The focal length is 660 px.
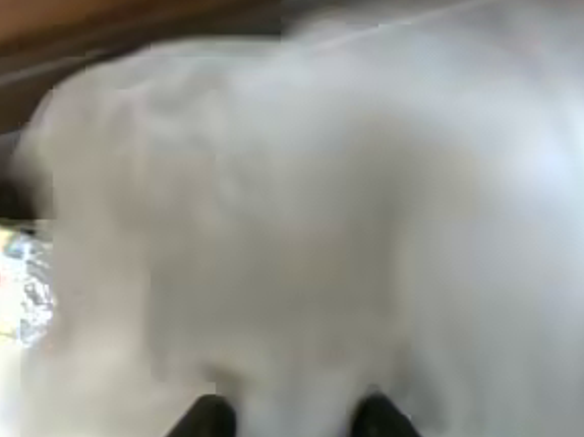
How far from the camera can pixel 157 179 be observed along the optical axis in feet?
0.52

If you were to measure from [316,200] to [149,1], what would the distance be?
0.07 meters

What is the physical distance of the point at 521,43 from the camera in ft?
0.56

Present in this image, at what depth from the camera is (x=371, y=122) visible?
17.0cm

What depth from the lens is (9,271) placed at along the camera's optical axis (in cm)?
15.9

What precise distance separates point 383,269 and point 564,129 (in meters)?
0.06

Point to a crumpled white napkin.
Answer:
[302, 216]

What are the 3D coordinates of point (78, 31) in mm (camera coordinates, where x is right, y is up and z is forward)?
(-56, 49, 170)

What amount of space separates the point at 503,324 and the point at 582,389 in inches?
1.09

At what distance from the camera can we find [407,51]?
0.561 feet

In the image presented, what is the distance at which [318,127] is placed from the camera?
0.552ft

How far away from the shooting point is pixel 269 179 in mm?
162

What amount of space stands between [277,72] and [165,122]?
0.03 m

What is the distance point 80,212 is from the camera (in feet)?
0.52

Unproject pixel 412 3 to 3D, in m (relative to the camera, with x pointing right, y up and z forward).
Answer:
(0.031, 0.056, 0.170)
